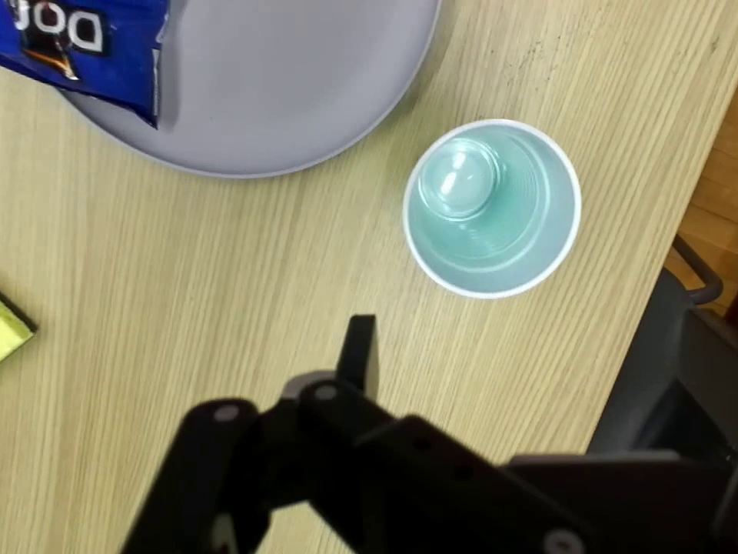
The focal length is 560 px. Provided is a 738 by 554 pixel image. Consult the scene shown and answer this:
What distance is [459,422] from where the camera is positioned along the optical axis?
1.491ft

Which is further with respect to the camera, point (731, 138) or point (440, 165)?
point (731, 138)

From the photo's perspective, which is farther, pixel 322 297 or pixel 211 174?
pixel 322 297

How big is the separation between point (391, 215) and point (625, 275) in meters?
0.186

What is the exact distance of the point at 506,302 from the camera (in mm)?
423

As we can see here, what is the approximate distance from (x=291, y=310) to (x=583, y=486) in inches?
13.79

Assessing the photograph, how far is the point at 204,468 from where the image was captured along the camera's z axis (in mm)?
93

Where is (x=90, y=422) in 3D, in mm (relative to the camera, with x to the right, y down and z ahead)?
(-210, 110, 451)

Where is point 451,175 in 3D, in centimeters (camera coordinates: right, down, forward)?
(5.8, -7.1, 38.8)

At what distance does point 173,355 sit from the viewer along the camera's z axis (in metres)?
0.434

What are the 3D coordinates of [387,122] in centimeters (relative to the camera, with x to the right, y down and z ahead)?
(1.3, -10.5, 38.1)

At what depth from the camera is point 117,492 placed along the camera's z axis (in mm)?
471

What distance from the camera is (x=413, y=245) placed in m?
0.283

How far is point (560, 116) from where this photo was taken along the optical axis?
37.9cm

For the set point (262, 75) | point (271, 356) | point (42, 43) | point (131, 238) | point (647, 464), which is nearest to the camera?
point (647, 464)

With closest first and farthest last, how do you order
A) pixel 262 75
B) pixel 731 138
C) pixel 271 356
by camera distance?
pixel 262 75
pixel 271 356
pixel 731 138

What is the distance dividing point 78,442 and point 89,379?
0.185ft

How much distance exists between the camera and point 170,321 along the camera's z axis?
1.396 feet

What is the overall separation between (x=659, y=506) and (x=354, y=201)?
334mm

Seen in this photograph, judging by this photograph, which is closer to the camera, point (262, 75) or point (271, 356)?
point (262, 75)

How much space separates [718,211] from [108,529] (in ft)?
3.952

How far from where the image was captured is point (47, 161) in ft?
1.276

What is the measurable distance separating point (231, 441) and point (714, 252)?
1.318 metres
